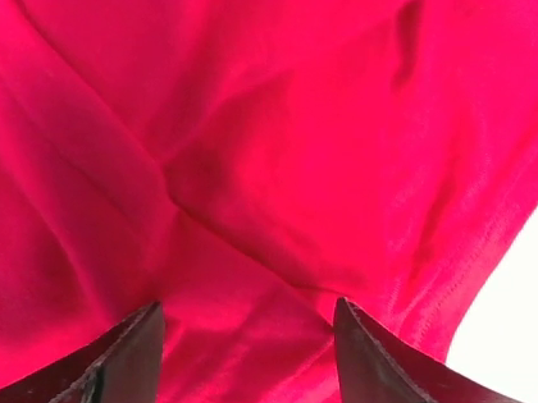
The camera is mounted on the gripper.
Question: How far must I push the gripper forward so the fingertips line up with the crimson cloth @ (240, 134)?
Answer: 0.036 meters ahead.

